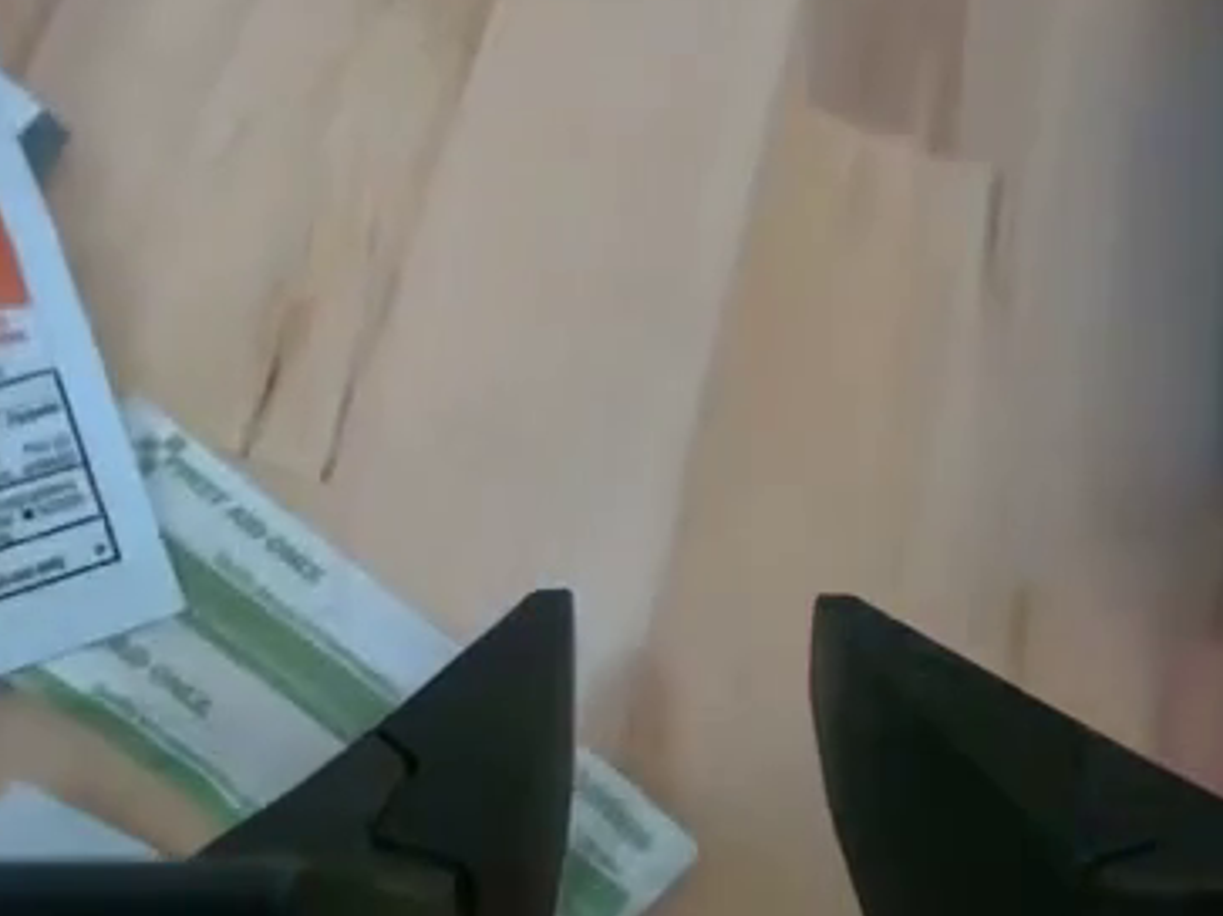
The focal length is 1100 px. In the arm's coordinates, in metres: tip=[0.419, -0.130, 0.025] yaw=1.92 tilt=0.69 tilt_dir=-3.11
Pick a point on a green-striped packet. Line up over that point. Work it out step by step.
Green-striped packet: pixel (234, 692)
Going straight down, the gripper lands at: (610, 661)
Error right in the picture ~ -0.045 m
Error up in the picture ~ -0.005 m
Picture right, in the arm's axes = (cos(yaw), sin(yaw)) = (cos(1.92), sin(1.92)) = (-0.342, 0.940)
Picture up, in the arm's axes = (-sin(yaw), cos(yaw)) = (-0.940, -0.342)
Move = error right * picture right + error up * picture up = -0.045 * (-0.342, 0.940) + (-0.005) * (-0.940, -0.342) = (0.020, -0.041) m
New position = tip + move = (0.419, -0.130) + (0.020, -0.041) = (0.439, -0.171) m
Distance to move = sqrt(0.020**2 + (-0.041)**2) = 0.046 m
Lined up before the move (within 0.02 m)? 0.046 >= 0.02, so no
